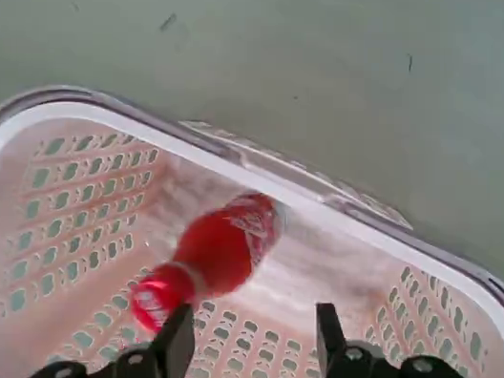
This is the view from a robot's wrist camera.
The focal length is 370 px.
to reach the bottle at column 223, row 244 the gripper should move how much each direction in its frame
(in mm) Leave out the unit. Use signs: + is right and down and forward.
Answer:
(-24, -12, +69)
